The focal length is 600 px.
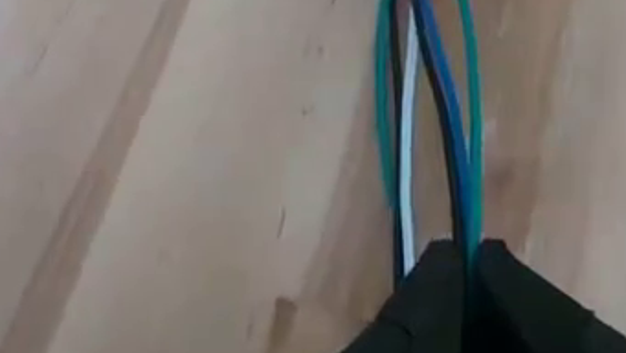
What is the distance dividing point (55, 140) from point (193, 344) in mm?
60

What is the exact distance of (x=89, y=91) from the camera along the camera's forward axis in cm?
15.8

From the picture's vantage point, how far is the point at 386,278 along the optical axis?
14.9 centimetres

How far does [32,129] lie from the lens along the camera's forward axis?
0.155 m

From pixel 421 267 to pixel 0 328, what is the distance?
102mm

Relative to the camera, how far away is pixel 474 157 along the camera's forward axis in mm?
157

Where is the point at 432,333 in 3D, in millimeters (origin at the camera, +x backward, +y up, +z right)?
(-69, -18, 14)

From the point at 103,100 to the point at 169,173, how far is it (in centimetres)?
2.5

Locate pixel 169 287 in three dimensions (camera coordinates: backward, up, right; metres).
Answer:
(-0.147, -0.026, -0.033)

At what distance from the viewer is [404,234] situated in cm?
15.2

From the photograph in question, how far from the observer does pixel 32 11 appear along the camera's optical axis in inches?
6.38

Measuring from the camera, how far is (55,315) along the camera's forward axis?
0.476 ft

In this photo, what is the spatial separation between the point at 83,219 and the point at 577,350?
121mm

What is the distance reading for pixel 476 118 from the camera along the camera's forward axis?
0.524ft
